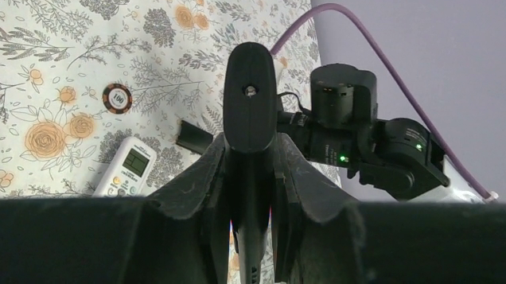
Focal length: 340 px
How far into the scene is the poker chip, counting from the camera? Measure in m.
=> 0.437 m
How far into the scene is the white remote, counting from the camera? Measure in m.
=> 0.402 m
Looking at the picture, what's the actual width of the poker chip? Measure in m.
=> 0.036 m
